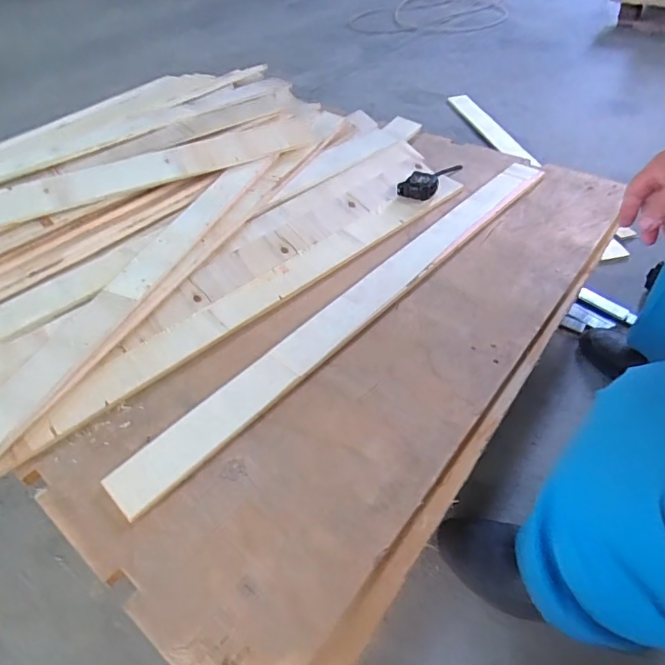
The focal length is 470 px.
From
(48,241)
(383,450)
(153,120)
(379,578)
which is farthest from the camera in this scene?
(153,120)

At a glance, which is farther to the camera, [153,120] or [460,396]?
[153,120]

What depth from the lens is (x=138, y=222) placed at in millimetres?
876

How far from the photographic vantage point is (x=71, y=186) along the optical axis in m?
0.832

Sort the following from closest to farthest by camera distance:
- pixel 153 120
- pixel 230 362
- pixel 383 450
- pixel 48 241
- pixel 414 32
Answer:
pixel 383 450 → pixel 230 362 → pixel 48 241 → pixel 153 120 → pixel 414 32

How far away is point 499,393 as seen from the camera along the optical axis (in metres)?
0.653

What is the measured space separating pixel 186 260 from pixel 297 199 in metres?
0.272

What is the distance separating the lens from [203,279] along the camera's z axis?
79.7 cm

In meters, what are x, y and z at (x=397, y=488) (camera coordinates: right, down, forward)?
(0.078, 0.188, 0.567)

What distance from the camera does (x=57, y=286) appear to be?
0.763 meters

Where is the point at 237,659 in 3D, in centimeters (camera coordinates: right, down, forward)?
(-9.3, 32.0, 45.9)

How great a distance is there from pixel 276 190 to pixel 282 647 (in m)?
0.753

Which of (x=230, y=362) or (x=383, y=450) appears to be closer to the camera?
(x=383, y=450)

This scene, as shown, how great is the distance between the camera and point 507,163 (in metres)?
1.036

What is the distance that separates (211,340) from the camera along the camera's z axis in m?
0.727

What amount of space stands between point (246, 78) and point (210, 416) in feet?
2.849

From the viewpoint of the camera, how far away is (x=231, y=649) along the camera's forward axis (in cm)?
46.4

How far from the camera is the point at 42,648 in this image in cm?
63.4

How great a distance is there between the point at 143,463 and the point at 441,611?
44.4 centimetres

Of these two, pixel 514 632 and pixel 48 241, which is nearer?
pixel 514 632

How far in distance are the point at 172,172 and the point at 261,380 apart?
1.533 ft

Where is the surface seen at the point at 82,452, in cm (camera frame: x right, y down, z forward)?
(-33.3, 16.0, 62.6)

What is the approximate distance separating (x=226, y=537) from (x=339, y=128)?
90.9cm
